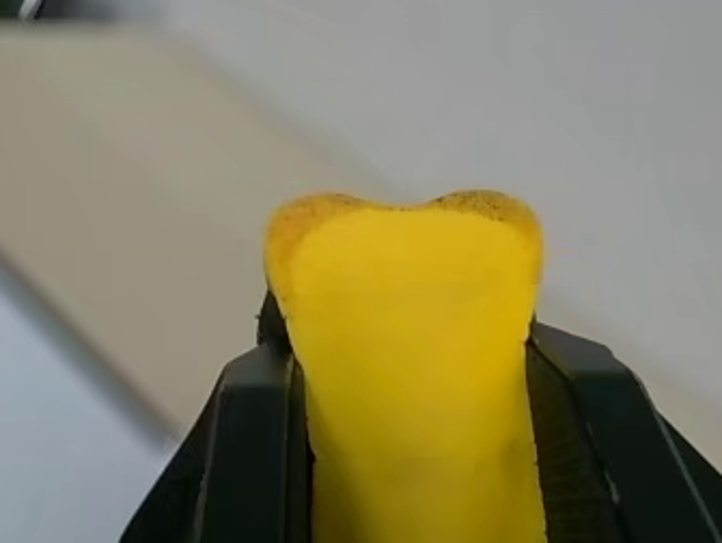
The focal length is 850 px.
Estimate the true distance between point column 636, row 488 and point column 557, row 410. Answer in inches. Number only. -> 0.6
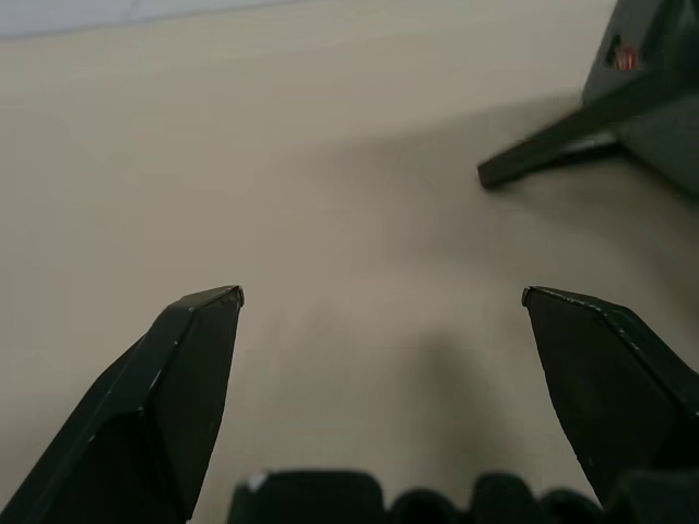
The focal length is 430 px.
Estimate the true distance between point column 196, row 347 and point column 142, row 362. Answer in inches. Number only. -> 0.4
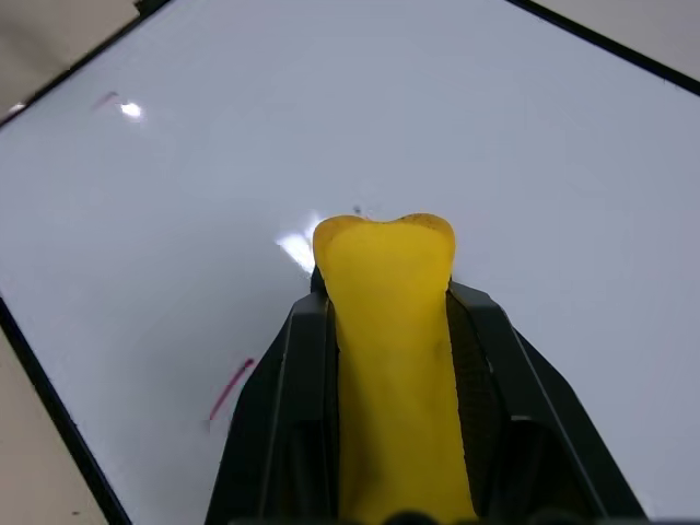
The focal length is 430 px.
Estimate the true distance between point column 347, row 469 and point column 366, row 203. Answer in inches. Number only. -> 3.2
